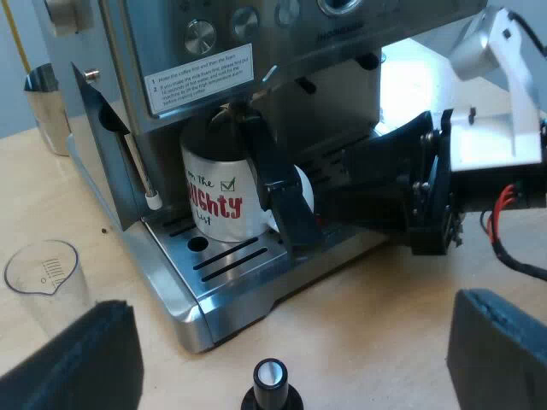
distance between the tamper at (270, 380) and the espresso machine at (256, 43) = 22.6 cm
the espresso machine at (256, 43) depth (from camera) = 31.0 cm
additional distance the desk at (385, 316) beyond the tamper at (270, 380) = 11.6 cm
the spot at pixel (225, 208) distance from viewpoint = 44.1 cm
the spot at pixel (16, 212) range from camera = 57.9 cm
